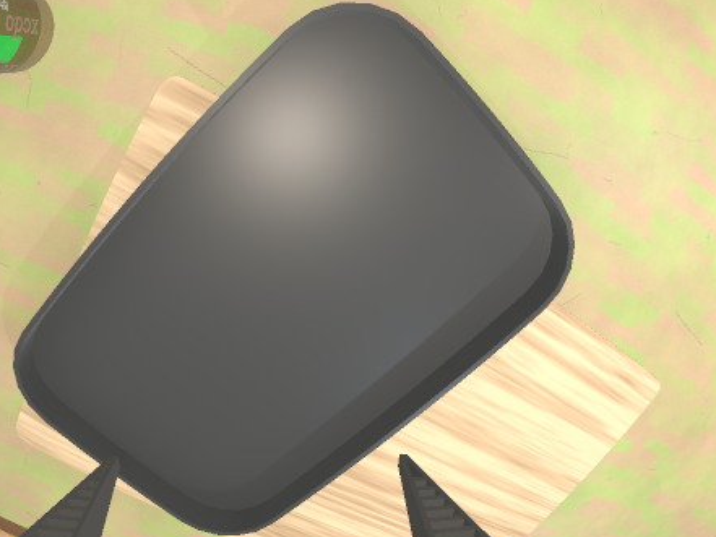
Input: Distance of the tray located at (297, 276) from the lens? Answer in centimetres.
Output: 26.8 centimeters
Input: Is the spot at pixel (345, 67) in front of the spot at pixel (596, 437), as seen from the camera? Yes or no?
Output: Yes
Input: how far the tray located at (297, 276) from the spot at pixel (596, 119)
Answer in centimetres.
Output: 17.2 centimeters
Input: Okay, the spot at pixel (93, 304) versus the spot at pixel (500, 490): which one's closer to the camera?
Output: The spot at pixel (93, 304)
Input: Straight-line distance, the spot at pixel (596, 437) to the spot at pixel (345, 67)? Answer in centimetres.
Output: 27.1 centimeters
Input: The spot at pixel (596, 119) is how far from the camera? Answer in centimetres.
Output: 26.1 centimeters
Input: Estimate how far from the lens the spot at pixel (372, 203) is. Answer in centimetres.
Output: 26.0 centimeters
